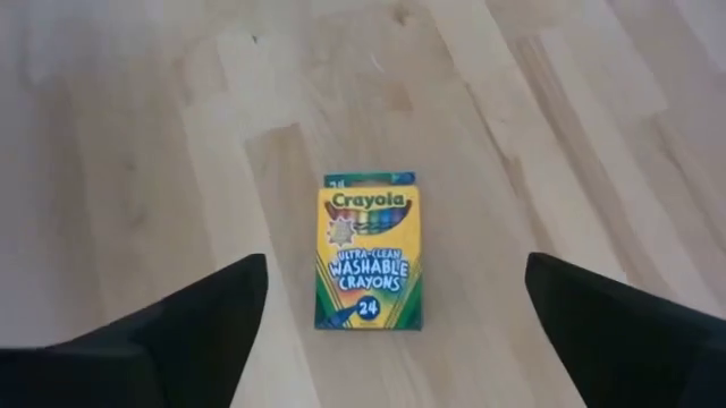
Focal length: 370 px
Question: Relative to the gripper, how far over to the left or right is the crayon box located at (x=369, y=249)? Give it in centimeters.
Answer: Left: 0.8 cm

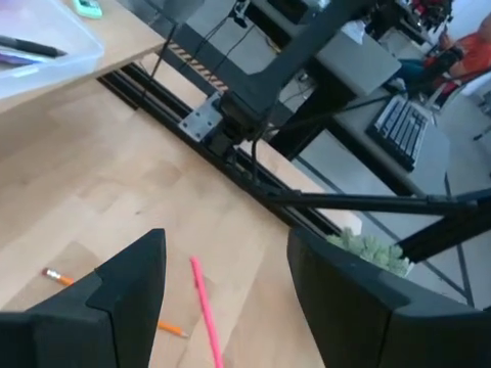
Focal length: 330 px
Question: Relative to the gripper, how far over to the left or right is the orange pencil located at (x=58, y=276)? Give it in centimeters.
Answer: Left: 16.9 cm

